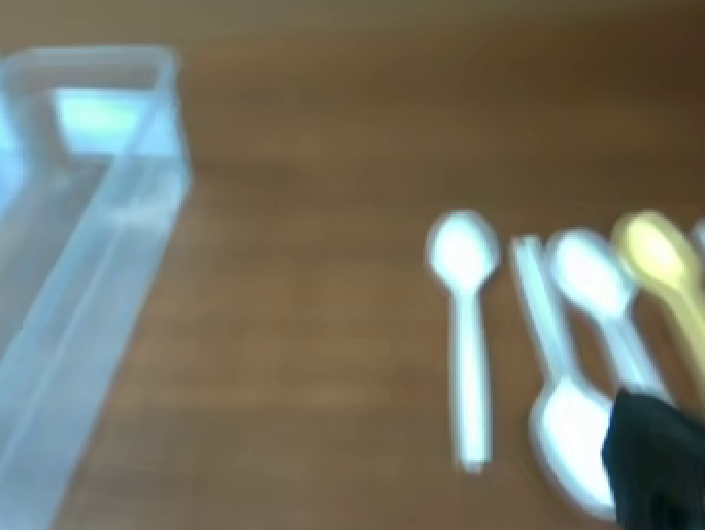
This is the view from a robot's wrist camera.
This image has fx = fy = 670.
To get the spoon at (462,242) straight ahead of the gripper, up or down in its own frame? To aim directly at the spoon at (462,242), the end effector must shift, in its own frame, down.
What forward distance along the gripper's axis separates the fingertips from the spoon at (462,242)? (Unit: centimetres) Approx. 29.4 centimetres.
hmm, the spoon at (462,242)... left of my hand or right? The answer is right.
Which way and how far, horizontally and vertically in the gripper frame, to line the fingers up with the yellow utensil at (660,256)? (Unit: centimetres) Go 21.9 centimetres to the right and 13.4 centimetres down.
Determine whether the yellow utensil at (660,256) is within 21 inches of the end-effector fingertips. Yep.
